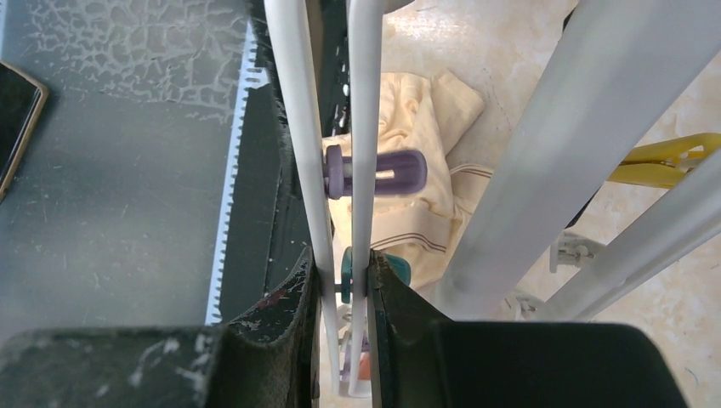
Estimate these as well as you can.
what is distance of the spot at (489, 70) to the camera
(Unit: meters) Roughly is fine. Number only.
0.37

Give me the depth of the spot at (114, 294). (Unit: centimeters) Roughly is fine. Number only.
45

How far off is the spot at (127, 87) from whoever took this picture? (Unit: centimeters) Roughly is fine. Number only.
44

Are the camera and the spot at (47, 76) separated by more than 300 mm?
yes

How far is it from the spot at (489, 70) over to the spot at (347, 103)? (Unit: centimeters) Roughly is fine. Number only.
15

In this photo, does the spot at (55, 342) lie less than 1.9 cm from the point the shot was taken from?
no

